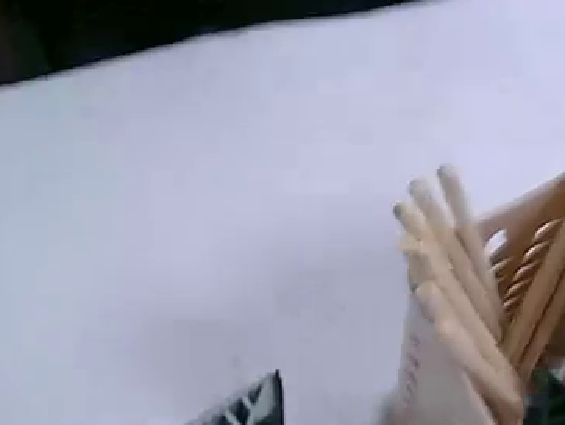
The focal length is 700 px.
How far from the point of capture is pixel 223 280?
1.189ft

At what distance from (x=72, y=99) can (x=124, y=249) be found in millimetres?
111

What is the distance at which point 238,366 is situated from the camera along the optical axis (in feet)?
1.11

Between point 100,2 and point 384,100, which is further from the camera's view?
point 100,2

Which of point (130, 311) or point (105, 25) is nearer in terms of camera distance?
point (130, 311)

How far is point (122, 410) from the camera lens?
1.085 ft

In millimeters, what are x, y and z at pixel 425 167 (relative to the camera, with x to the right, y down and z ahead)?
(79, -25, 390)

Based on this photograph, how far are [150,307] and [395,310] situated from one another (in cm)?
12.3

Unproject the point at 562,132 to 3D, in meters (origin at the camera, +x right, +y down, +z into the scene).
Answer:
(0.158, -0.045, 0.395)

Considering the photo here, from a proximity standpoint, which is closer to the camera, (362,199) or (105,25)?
(362,199)

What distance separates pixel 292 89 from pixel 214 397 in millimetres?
190

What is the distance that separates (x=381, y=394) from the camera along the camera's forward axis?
324 millimetres

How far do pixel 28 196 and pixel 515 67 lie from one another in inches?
11.38

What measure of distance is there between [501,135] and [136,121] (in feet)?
0.69

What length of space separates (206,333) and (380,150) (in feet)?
0.46

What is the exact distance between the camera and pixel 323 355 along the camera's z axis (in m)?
0.34

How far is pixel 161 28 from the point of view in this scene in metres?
0.76

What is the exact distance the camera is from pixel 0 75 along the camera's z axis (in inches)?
46.87

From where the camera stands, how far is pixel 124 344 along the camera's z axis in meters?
0.35

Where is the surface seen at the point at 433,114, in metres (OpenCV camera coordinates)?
(0.087, -0.056, 0.408)

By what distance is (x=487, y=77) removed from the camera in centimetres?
41.9
